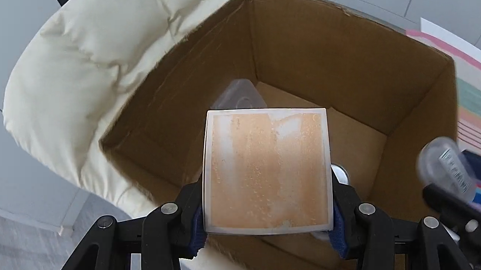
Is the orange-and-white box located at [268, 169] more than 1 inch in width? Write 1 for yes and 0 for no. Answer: 1
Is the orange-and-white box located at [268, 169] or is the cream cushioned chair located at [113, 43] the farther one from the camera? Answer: The cream cushioned chair
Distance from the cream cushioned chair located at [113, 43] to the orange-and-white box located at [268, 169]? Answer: 13.6 inches
